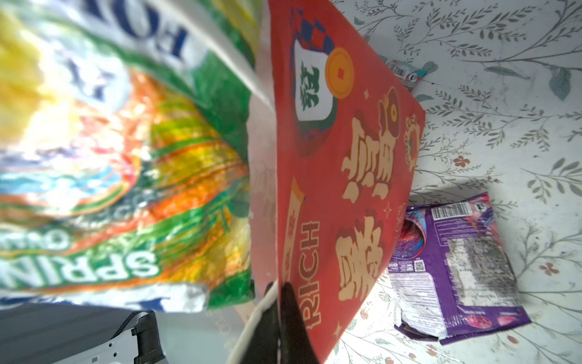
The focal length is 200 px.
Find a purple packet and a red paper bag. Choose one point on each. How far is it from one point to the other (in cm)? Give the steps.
Purple packet: pixel (449, 269), depth ~ 21.9 cm
Red paper bag: pixel (350, 118), depth ~ 11.8 cm
Difference in the image plane ~ 18.8 cm
Depth difference = 21.9 - 11.8 = 10.1 cm
Total distance = sqrt(difference in the image plane**2 + depth difference**2) = sqrt(18.8**2 + 10.1**2) = 21.3 cm
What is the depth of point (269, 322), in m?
0.070
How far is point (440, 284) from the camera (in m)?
0.221
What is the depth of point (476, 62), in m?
0.266
